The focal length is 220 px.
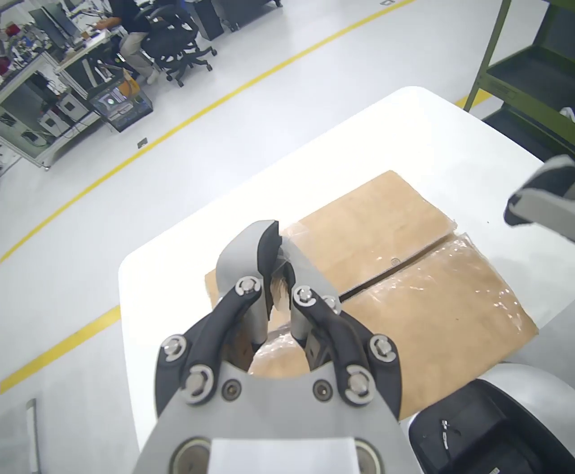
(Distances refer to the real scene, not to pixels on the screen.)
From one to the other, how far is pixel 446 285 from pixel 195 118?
2.404 m

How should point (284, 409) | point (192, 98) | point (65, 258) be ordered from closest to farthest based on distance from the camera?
point (284, 409)
point (65, 258)
point (192, 98)

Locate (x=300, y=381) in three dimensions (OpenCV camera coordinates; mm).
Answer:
(6, 42, 62)

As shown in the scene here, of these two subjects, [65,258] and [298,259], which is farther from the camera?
[65,258]

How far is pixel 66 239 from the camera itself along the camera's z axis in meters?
1.793

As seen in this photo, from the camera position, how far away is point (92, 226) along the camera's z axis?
5.791 ft

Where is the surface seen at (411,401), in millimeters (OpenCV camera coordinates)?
(122, 149, 186)

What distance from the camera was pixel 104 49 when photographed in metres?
2.182

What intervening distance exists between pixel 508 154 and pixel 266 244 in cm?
60.8

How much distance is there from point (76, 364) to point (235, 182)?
1551 mm

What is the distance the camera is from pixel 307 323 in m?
0.088

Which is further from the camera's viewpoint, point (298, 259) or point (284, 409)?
point (298, 259)

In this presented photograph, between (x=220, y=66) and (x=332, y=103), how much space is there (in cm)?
166.8

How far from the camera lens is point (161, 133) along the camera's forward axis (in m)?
2.084

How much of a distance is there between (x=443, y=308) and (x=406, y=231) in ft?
0.297

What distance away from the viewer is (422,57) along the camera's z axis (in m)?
1.545

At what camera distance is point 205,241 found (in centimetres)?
55.4

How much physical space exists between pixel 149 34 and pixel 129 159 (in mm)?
1585

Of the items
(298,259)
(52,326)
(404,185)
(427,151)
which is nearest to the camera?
(298,259)

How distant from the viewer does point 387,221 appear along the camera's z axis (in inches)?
10.45

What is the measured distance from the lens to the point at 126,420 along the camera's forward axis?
3.322 feet

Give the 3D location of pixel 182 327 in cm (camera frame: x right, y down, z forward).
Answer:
(-21.7, 19.7, 47.2)

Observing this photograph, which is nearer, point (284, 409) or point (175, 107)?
point (284, 409)
